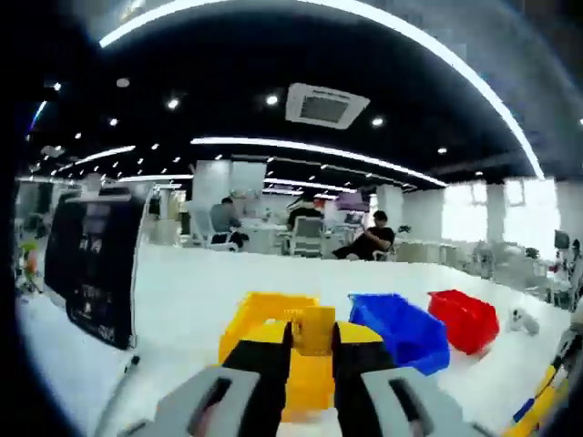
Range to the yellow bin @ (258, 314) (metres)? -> 0.27
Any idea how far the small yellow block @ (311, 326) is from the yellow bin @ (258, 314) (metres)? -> 0.20
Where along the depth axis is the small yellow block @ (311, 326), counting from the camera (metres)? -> 0.10
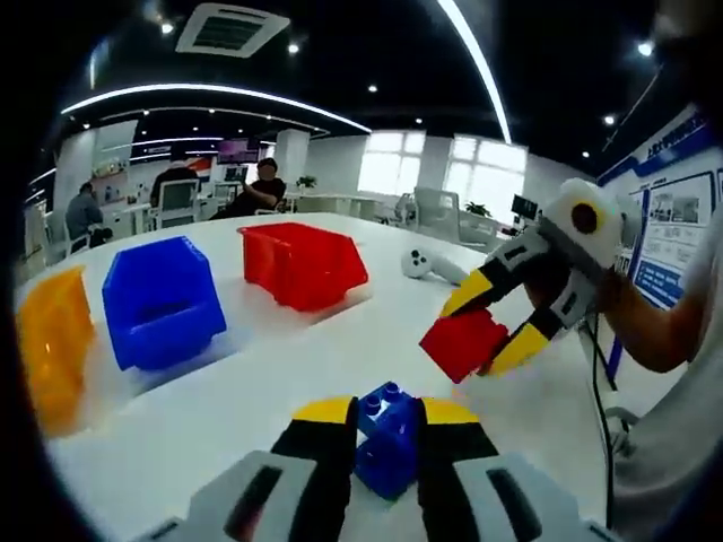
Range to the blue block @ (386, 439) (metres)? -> 0.10
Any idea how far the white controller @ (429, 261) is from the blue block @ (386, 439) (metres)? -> 0.39
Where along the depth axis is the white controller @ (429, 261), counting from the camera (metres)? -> 0.45
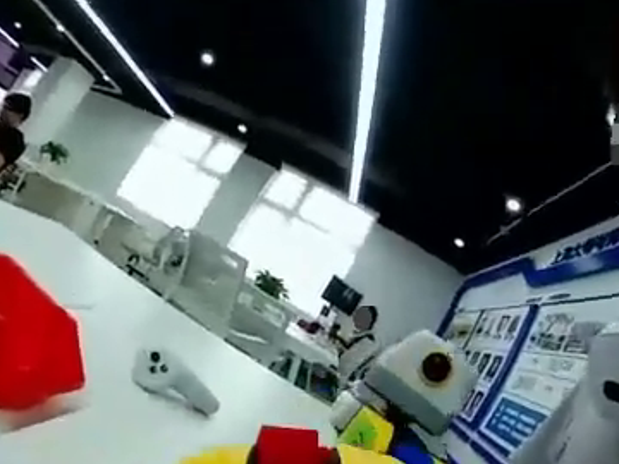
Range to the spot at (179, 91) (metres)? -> 4.65
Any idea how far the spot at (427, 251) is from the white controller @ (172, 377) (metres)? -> 5.24
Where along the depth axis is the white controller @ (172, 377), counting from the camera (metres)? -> 0.44
